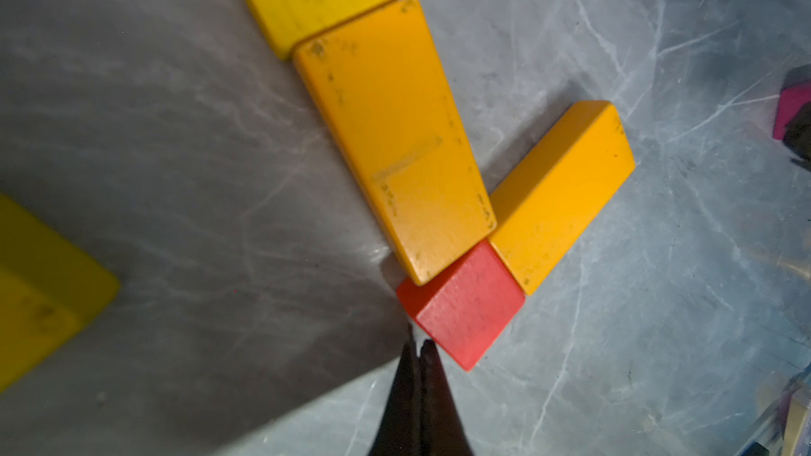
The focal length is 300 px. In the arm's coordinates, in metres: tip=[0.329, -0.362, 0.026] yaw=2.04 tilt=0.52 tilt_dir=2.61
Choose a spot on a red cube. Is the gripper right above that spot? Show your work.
Red cube: at (465, 305)
Going straight down, the gripper lands at: (411, 339)
Error right in the image ≈ 0.013 m
Error up in the image ≈ 0.016 m
Image right, in the arm's axes = (cos(yaw), sin(yaw)) = (cos(2.04), sin(2.04)) = (-0.452, 0.892)
Image up, in the arm's axes = (-sin(yaw), cos(yaw)) = (-0.892, -0.452)
Move = error right × image right + error up × image up = 0.013 × (-0.452, 0.892) + 0.016 × (-0.892, -0.452) = (-0.020, 0.004) m
Target = tip + move = (0.329, -0.362) + (-0.020, 0.004) = (0.309, -0.358) m
Length of the move = √((-0.020)² + 0.004²) = 0.02040 m
Lined up (within 0.02 m)? 0.02040 ≥ 0.02, so no
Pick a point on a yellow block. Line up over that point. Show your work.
Yellow block: at (370, 68)
Going straight down, the gripper lands at: (411, 339)
Error right in the image ≈ -0.016 m
Error up in the image ≈ 0.079 m
Image right, in the arm's axes = (cos(yaw), sin(yaw)) = (cos(2.04), sin(2.04)) = (-0.452, 0.892)
Image up, in the arm's axes = (-sin(yaw), cos(yaw)) = (-0.892, -0.452)
Move = error right × image right + error up × image up = -0.016 × (-0.452, 0.892) + 0.079 × (-0.892, -0.452) = (-0.063, -0.050) m
Target = tip + move = (0.329, -0.362) + (-0.063, -0.050) = (0.266, -0.412) m
Length of the move = √((-0.063)² + (-0.050)²) = 0.080 m
Lined up already (within 0.02 m)? 0.080 ≥ 0.02, so no
